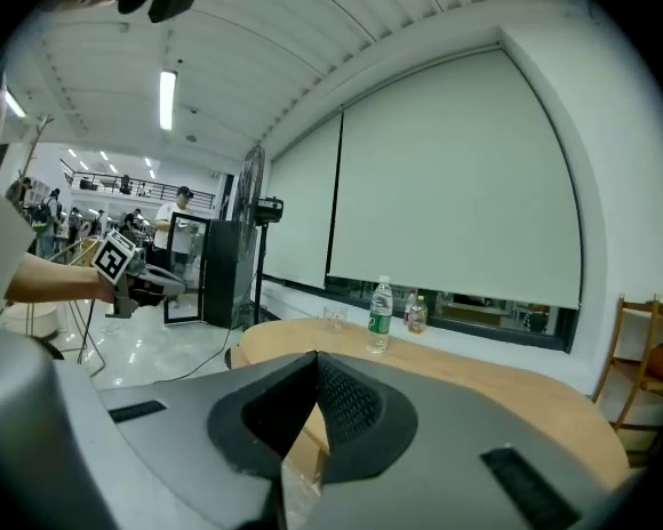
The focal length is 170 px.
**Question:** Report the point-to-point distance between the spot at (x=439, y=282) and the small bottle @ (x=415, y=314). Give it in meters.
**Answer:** 0.25 meters

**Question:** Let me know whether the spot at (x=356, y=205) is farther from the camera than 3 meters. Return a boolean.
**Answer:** False

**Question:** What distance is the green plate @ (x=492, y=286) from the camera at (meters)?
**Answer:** This photo doesn't show any green plate.

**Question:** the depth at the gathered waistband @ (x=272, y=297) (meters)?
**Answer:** I don't see any gathered waistband in this image.

